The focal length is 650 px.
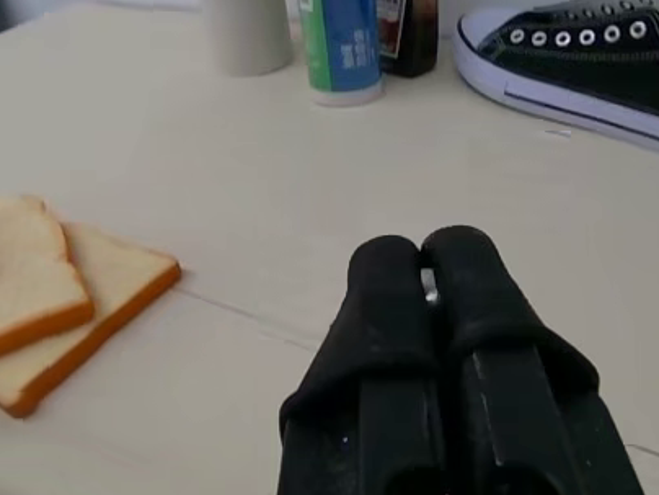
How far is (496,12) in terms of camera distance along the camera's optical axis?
20.15 inches

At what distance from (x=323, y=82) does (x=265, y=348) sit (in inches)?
10.26

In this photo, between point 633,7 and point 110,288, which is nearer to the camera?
point 110,288

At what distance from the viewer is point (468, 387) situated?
6.4 cm

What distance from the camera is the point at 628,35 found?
423 mm

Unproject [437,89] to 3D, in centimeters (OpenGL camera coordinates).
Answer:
(8.9, 13.0, -52.0)

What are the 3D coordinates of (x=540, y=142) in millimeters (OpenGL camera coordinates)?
(145, 71, -434)

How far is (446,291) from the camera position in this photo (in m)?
0.081

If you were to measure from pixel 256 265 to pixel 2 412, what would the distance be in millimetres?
139

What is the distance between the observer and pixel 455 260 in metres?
0.086

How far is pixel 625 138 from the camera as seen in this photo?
1.377ft

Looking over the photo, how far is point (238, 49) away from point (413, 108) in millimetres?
173

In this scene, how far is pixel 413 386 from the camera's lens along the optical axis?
0.206 feet

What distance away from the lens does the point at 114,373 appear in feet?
1.011

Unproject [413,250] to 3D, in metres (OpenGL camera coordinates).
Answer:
(0.012, 0.000, -0.092)

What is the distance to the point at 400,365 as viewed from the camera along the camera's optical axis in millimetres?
64

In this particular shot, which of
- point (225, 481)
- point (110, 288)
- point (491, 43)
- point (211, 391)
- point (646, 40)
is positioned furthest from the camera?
point (491, 43)

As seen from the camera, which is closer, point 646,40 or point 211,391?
point 211,391

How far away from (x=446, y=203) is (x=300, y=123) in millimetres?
157

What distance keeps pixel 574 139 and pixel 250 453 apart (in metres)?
0.303

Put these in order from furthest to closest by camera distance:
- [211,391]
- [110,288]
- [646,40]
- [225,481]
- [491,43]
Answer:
[491,43] > [646,40] > [110,288] > [211,391] > [225,481]

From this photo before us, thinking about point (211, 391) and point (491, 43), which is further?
point (491, 43)
